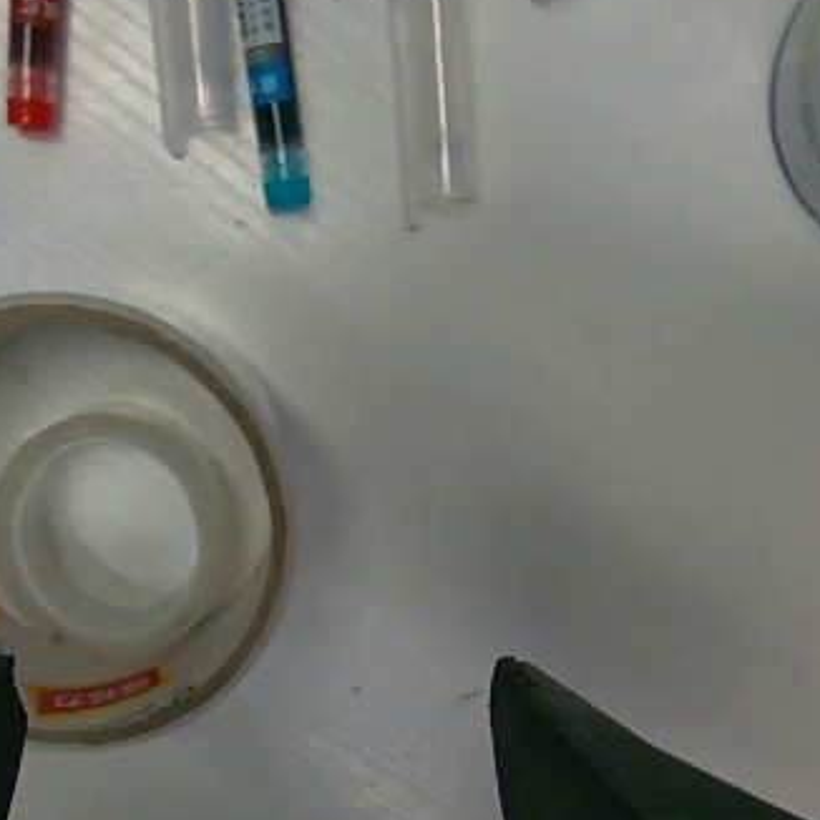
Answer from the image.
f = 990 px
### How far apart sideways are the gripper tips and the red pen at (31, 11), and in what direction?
4.5cm to the left, more or less.

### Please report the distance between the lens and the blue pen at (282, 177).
Its depth is about 19.5cm.

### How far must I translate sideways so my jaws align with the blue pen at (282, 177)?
For the blue pen at (282, 177): 0.3cm to the right.

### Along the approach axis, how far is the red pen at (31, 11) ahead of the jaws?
Around 11.9cm forward.

